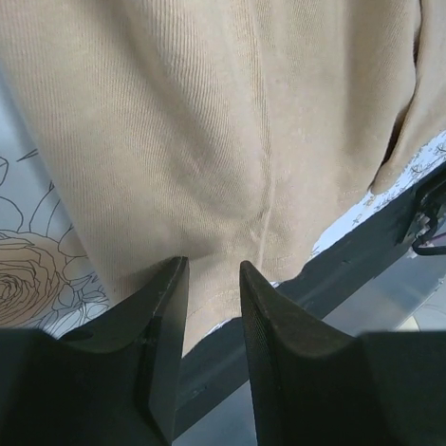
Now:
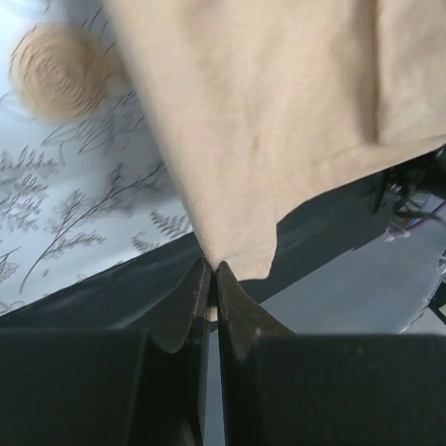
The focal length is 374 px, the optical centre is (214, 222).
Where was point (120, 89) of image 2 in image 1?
[86, 270]
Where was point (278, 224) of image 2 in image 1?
[293, 295]
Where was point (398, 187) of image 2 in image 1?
[426, 218]
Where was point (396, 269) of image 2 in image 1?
[415, 273]
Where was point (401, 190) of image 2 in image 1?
[430, 221]
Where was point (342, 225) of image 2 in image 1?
[362, 265]
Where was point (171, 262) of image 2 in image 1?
hidden
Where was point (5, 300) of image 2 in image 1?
out of view
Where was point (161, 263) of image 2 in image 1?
hidden
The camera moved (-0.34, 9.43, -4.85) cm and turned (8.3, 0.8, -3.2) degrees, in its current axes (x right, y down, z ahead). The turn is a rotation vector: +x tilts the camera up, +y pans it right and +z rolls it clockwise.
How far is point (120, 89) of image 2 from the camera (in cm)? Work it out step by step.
Match in image 1: (86, 270)
Lens distortion: small
Without the rotation = (86, 270) rotated by (-8.3, -0.8, 3.2) degrees = (72, 319)
Parallax in y = 319 − 89 = 230 px
Pixels from centre = 319 − 222 = 97 px
Depth = (focal length × move down − pixels from centre × move ahead) ÷ parallax = (374 × 9.43 − 97 × (-4.85)) ÷ 230 = (3526.82 − (-470.45)) ÷ 230 = 3997.27 ÷ 230 = 17.4 cm
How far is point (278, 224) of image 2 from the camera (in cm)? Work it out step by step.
Match in image 1: (293, 295)
Lens distortion: small
Without the rotation = (293, 295) rotated by (-8.3, -0.8, 3.2) degrees = (285, 357)
Parallax in y = 357 − 224 = 133 px
Pixels from centre = 357 − 222 = 135 px
Depth = (focal length × move down − pixels from centre × move ahead) ÷ parallax = (374 × 9.43 − 135 × (-4.85)) ÷ 133 = (3526.82 − (-654.75)) ÷ 133 = 4181.57 ÷ 133 = 31.4 cm
